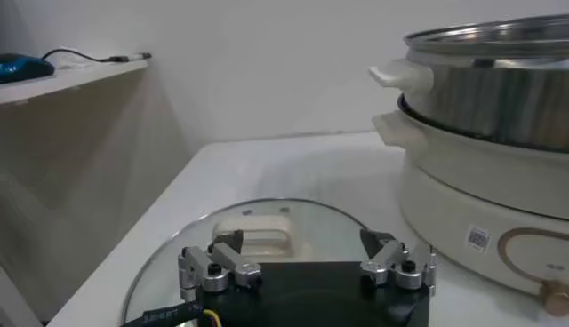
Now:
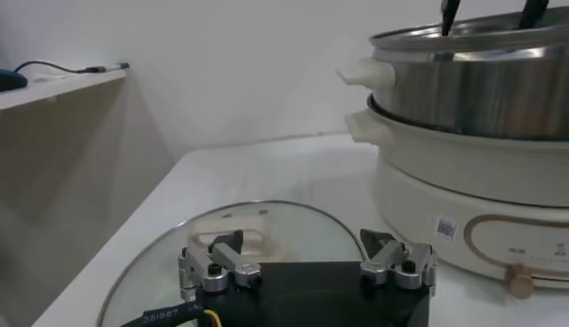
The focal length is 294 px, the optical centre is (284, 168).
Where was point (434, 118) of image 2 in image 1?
[474, 126]
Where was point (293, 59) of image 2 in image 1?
[316, 54]
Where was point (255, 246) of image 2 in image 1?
[277, 245]
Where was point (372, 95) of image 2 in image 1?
[402, 96]
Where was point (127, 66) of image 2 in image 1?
[149, 56]
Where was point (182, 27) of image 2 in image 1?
[206, 18]
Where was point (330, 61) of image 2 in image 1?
[353, 58]
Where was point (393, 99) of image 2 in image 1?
[429, 104]
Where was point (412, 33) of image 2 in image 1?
[446, 33]
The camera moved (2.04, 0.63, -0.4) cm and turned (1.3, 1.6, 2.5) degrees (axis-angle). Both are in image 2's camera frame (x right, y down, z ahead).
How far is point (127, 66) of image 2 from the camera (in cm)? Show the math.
In image 1: (149, 56)
Lens distortion: small
With the camera's turn undone = (149, 56) rotated by (-1.3, -1.6, -2.5) degrees = (135, 68)
Parallax in x = 135 - 127 = 8 px, too small to triangulate
Depth: about 64.2 cm
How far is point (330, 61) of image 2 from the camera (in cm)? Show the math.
In image 1: (353, 58)
Lens distortion: small
With the camera's turn undone = (353, 58) rotated by (-1.3, -1.6, -2.5) degrees = (339, 63)
Parallax in x = 339 - 330 = 9 px, too small to triangulate
Depth: about 62.8 cm
